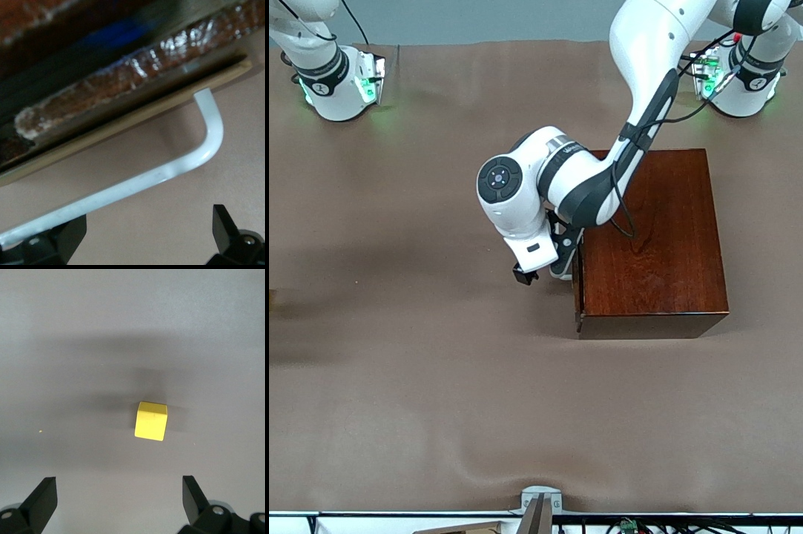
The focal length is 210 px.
To be in line with the white bar handle seen at (151, 178), the fingertips should slide 0.005 meters right.
From where the picture was taken, the white bar handle seen at (151, 178) is about 0.094 meters away.
